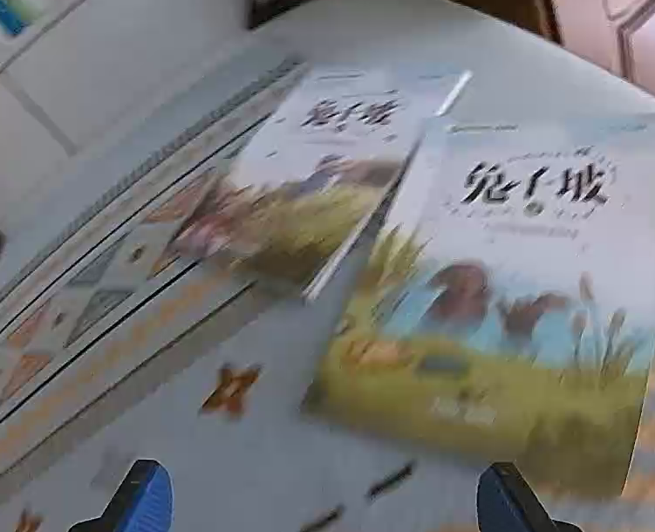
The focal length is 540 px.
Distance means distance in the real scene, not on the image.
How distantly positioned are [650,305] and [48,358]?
451 millimetres

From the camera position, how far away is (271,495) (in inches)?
10.00

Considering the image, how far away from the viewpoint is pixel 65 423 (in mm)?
360

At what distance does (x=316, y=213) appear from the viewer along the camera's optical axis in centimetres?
36.6

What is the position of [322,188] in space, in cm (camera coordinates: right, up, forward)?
(-0.4, 5.5, 38.1)

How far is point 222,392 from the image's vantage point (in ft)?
1.021

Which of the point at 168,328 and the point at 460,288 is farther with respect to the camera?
the point at 168,328

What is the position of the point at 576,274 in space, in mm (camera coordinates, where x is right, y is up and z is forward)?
(125, -2, 250)

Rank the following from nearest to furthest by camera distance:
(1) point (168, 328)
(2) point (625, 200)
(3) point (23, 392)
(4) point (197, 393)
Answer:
1. (2) point (625, 200)
2. (4) point (197, 393)
3. (1) point (168, 328)
4. (3) point (23, 392)

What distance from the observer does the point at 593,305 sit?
23.5 centimetres

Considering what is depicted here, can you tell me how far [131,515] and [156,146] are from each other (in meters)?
0.537

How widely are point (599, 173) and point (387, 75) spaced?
8.87 inches

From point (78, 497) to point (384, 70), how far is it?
41.9cm

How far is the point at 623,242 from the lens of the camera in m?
0.247

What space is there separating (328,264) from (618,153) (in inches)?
7.50

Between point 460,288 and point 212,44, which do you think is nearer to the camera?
point 460,288

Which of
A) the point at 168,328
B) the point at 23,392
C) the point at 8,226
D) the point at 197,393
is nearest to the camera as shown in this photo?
the point at 197,393

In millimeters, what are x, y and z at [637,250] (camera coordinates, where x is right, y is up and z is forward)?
(157, 12, 240)

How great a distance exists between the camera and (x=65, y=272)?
497 mm

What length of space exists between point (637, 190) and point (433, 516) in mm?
203

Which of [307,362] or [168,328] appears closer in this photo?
[307,362]

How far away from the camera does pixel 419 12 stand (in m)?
0.507

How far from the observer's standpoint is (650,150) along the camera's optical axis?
26.9 centimetres
